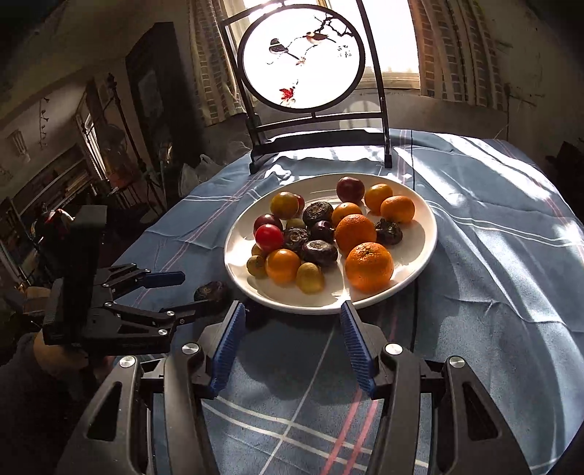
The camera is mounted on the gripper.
[INFO] nearer to lens (point x=160, y=249 / point x=143, y=224): point x=160, y=249
[INFO] point x=254, y=253 camera depth: 260 millimeters
[INFO] pixel of the white oval plate: x=419, y=230
[INFO] camera-to-black stand at x=303, y=58 distance: 382 millimeters
